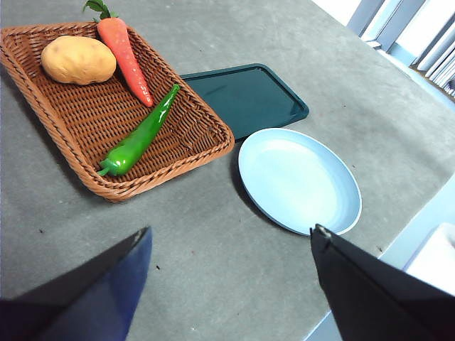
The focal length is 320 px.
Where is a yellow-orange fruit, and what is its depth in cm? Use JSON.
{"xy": [78, 60], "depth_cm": 42.0}
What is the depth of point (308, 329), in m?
0.359
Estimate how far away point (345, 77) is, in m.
0.793
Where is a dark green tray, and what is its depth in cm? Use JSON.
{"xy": [244, 95], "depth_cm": 59.6}
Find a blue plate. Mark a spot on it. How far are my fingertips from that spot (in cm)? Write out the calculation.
Where the fingertips would meet: at (232, 236), depth ~ 13.3 cm
Blue plate: at (298, 179), depth ~ 50.8 cm
Forward = object depth - fingertip depth = 50.8 - 13.3 = 37.5 cm
Right of the fingertips ~ 10.4 cm
Down from the fingertips ~ -1.4 cm
Straight-line distance = sqrt(forward**2 + right**2 + down**2) = sqrt(37.5**2 + 10.4**2 + (-1.4)**2) = 38.9 cm
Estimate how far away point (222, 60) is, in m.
0.655
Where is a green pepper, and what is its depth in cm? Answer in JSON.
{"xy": [139, 135], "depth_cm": 39.9}
